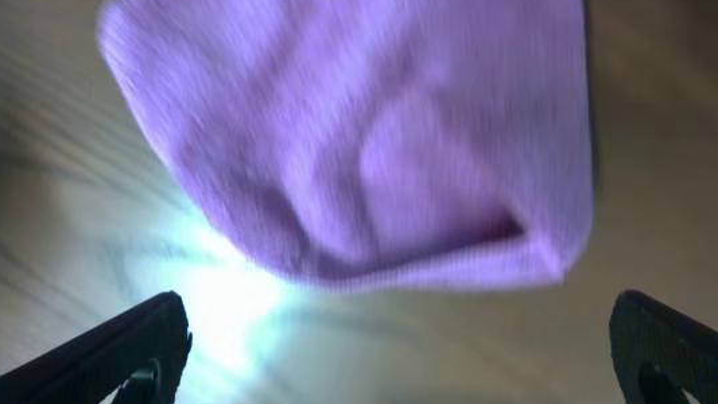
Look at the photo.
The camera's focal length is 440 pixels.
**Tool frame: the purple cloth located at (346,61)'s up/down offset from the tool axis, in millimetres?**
Jog 25 millimeters up.

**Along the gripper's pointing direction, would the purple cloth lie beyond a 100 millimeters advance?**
Yep.

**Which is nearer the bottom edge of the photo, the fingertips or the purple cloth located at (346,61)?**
The fingertips are closer to the bottom edge than the purple cloth located at (346,61).

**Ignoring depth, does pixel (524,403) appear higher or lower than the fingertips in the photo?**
Pixel (524,403) is lower in the photo.

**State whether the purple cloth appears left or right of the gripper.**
My answer: left.

